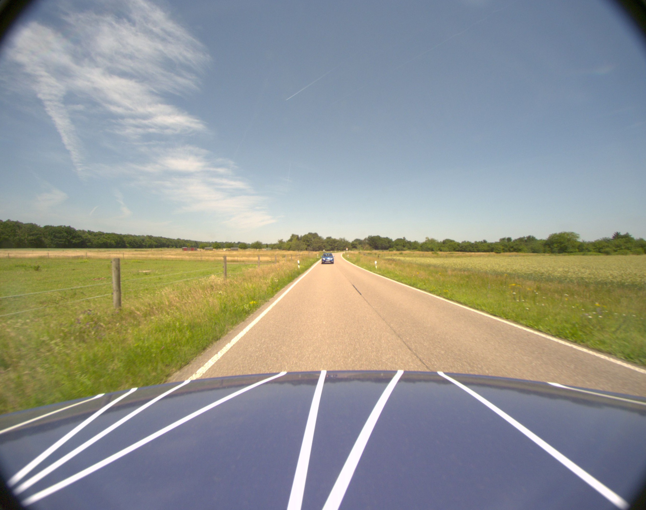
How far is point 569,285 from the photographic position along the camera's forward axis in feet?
33.8

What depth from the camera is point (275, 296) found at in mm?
9010

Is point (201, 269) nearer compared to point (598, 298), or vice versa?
point (598, 298)

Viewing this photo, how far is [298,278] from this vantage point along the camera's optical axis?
15.5m

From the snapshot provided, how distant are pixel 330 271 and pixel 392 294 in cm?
1226

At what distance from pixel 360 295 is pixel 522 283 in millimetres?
8886

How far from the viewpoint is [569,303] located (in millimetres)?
7632

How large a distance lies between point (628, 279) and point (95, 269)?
3221 cm

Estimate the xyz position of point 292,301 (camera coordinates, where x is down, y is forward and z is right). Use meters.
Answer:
(1.57, 8.15, -1.13)

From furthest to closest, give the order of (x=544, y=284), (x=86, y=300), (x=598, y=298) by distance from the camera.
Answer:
(x=544, y=284), (x=598, y=298), (x=86, y=300)

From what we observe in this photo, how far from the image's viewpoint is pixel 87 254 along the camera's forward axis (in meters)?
36.2

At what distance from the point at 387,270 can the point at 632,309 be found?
1265cm

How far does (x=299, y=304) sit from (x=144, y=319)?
13.4ft

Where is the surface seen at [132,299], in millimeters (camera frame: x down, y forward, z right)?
(1412, 7586, -6397)

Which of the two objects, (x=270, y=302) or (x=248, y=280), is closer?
(x=270, y=302)

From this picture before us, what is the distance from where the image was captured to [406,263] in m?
31.3

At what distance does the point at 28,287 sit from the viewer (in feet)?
32.9

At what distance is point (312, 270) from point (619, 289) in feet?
59.2

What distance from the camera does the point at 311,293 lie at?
31.7ft

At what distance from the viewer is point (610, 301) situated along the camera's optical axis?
301 inches

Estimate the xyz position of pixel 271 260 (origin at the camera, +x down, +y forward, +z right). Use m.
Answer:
(0.58, 38.48, -9.03)

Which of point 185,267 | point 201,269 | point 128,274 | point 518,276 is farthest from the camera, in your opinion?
point 185,267

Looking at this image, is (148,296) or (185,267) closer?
(148,296)
